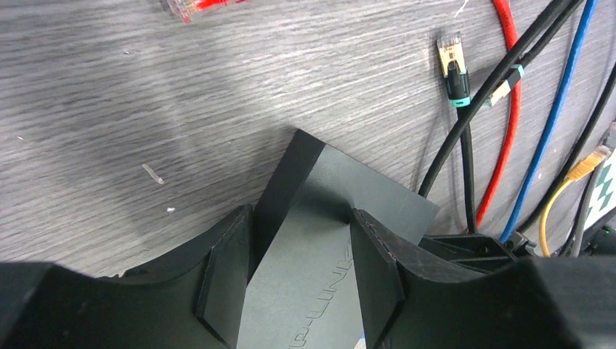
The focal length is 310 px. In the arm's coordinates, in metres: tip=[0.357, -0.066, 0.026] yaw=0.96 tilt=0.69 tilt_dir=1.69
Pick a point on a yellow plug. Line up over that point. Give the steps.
Yellow plug: pixel (591, 161)
Spot straight below the gripper: (301, 213)
Error right in the picture ≈ 0.407 m
Error up in the picture ≈ -0.063 m (measured in the arm's xy plane; from this camera angle, the point appears above the landing spot)
Picture right, in the arm's axes = (cos(yaw), sin(yaw)) = (cos(0.96), sin(0.96)) = (0.574, 0.819)
Picture up, in the arm's axes = (-sin(yaw), cos(yaw)) = (-0.819, 0.574)
Move = error right × picture right + error up × picture up = 0.407 × (0.574, 0.819) + (-0.063) × (-0.819, 0.574) = (0.285, 0.297) m
New position = tip + move = (0.357, -0.066) + (0.285, 0.297) = (0.642, 0.231) m
Length of the move = √(0.285² + 0.297²) = 0.412 m
Already lined up (within 0.02 m)? 0.412 ≥ 0.02, so no
